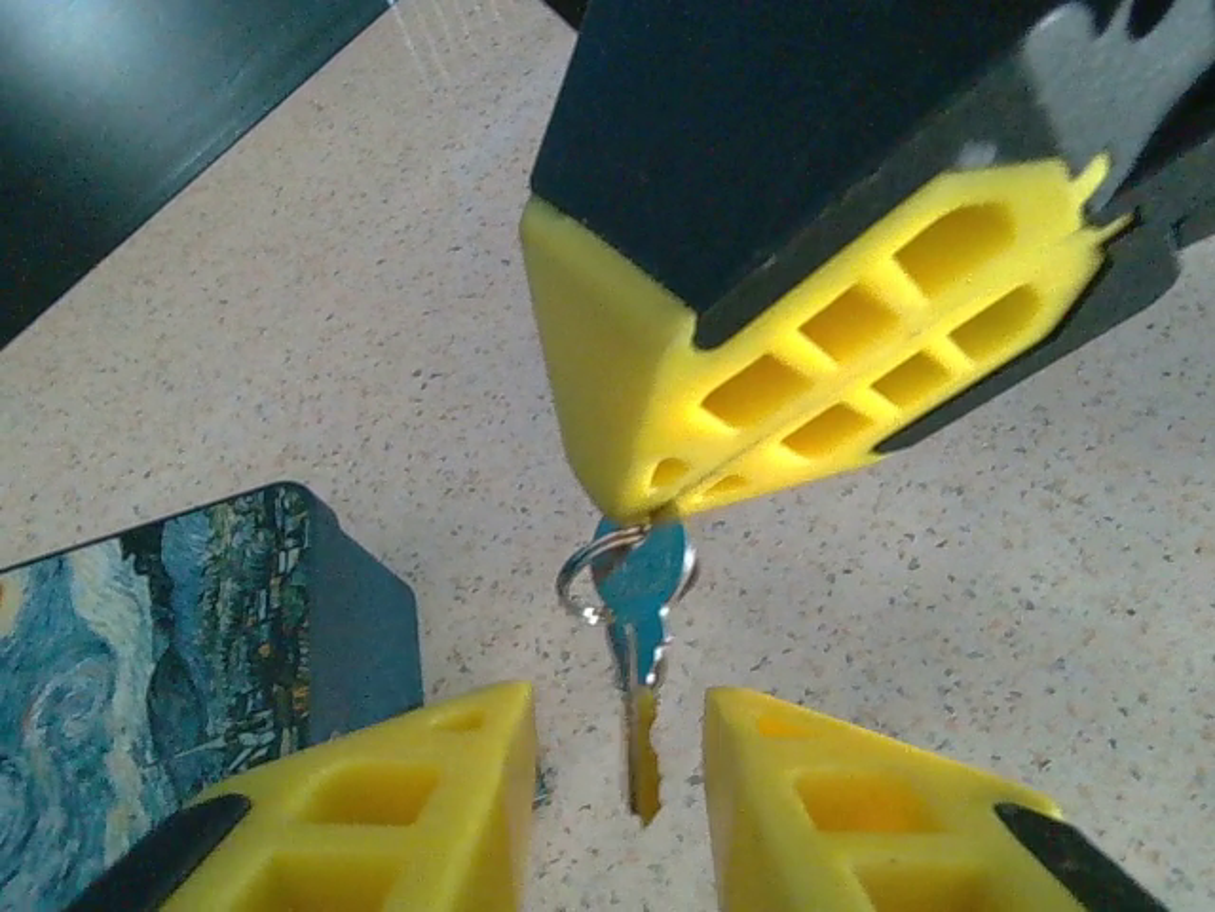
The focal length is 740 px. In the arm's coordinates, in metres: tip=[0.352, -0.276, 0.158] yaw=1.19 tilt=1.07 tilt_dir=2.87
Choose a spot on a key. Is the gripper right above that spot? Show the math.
Key: pixel (644, 605)
Where the gripper would land: (617, 726)
Offset right in the image ≈ 0.006 m
Offset up in the image ≈ 0.012 m
Image right, in the arm's axes = (cos(yaw), sin(yaw)) = (cos(1.19), sin(1.19)) = (0.372, 0.928)
Image up, in the arm's axes = (-sin(yaw), cos(yaw)) = (-0.928, 0.372)
Move = offset right × image right + offset up × image up = 0.006 × (0.372, 0.928) + 0.012 × (-0.928, 0.372) = (-0.009, 0.010) m
New position = tip + move = (0.352, -0.276) + (-0.009, 0.010) = (0.343, -0.266) m
Distance to move = √((-0.009)² + 0.010²) = 0.013 m
Lined up (within 0.02 m)? 0.013 < 0.02, so yes
